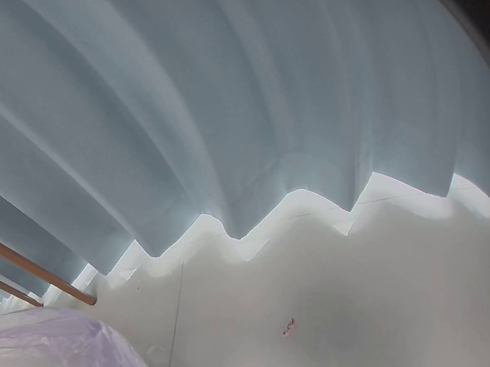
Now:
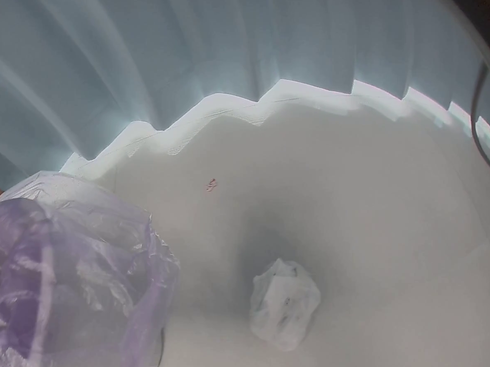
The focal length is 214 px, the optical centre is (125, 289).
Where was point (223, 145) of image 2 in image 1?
[307, 267]
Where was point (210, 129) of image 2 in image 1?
[291, 238]
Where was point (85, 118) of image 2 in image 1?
[151, 216]
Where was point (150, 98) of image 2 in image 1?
[228, 206]
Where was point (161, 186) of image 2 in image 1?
[232, 312]
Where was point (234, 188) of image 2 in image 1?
[314, 336]
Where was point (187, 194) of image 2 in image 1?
[260, 333]
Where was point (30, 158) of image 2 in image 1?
[90, 245]
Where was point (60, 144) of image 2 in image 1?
[122, 230]
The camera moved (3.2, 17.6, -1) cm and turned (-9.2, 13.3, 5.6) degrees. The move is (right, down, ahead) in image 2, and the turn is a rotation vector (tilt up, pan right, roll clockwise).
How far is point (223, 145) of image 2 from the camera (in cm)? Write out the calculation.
Match in image 1: (307, 267)
Lens distortion: too large to triangulate
Estimated depth ≈ 36.4 cm
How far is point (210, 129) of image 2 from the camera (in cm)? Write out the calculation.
Match in image 1: (291, 238)
Lens distortion: too large to triangulate
Estimated depth ≈ 39.4 cm
